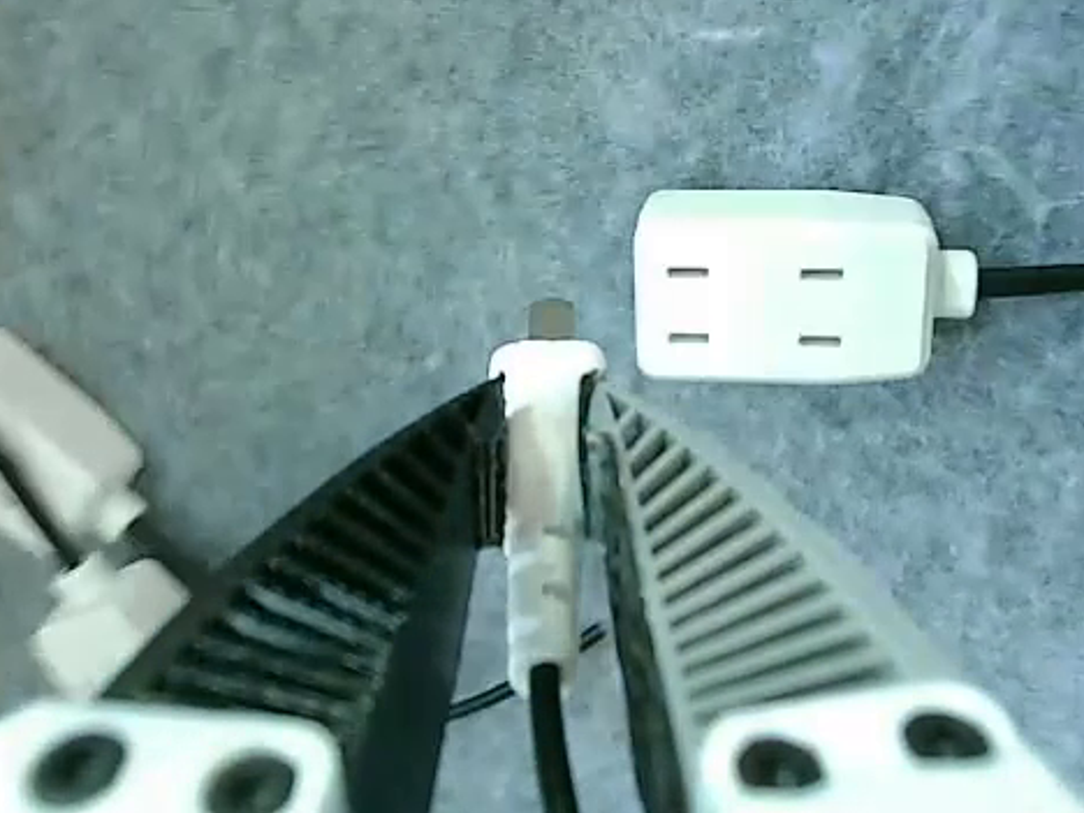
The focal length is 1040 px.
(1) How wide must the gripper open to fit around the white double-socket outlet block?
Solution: Close to 0.034 meters.
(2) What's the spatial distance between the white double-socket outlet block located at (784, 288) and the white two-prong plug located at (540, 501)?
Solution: It's about 0.063 meters.
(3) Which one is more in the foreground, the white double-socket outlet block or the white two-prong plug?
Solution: I'd say the white two-prong plug.
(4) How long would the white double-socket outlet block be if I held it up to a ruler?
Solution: It comes to about 0.057 meters.
